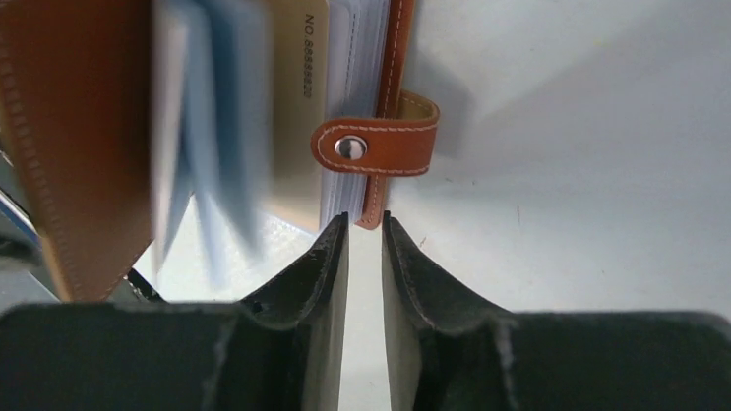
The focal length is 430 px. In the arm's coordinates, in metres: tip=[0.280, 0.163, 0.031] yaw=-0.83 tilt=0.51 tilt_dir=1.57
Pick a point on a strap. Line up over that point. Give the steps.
Strap: pixel (392, 143)
Spot straight below the gripper: (382, 196)
Offset right in the picture ≈ 0.010 m
Offset up in the picture ≈ 0.034 m
Picture right, in the arm's axes = (cos(yaw), sin(yaw)) = (cos(-0.83), sin(-0.83)) = (0.675, -0.738)
Picture up, in the arm's axes = (-sin(yaw), cos(yaw)) = (0.738, 0.675)
Move = offset right * picture right + offset up * picture up = 0.010 * (0.675, -0.738) + 0.034 * (0.738, 0.675) = (0.032, 0.016) m
Target = tip + move = (0.280, 0.163) + (0.032, 0.016) = (0.312, 0.179) m
Length of the move = sqrt(0.032^2 + 0.016^2) = 0.036 m
Lined up before the move (within 0.02 m)? 0.036 >= 0.02, so no
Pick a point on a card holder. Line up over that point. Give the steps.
Card holder: pixel (53, 15)
Spot straight below the gripper: (382, 196)
Offset right in the picture ≈ -0.050 m
Offset up in the picture ≈ 0.076 m
Picture right, in the arm's axes = (cos(yaw), sin(yaw)) = (cos(-0.83), sin(-0.83)) = (0.675, -0.738)
Picture up, in the arm's axes = (-sin(yaw), cos(yaw)) = (0.738, 0.675)
Move = offset right * picture right + offset up * picture up = -0.050 * (0.675, -0.738) + 0.076 * (0.738, 0.675) = (0.022, 0.088) m
Target = tip + move = (0.280, 0.163) + (0.022, 0.088) = (0.302, 0.251) m
Length of the move = sqrt(0.022^2 + 0.088^2) = 0.091 m
Lined up before the move (within 0.02 m)? 0.091 >= 0.02, so no
